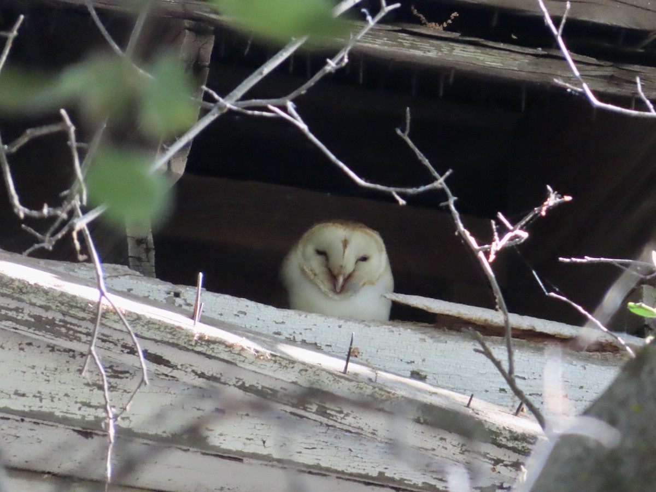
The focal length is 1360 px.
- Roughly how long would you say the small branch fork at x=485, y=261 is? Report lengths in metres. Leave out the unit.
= 0.410
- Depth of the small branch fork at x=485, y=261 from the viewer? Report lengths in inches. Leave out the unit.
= 59.8
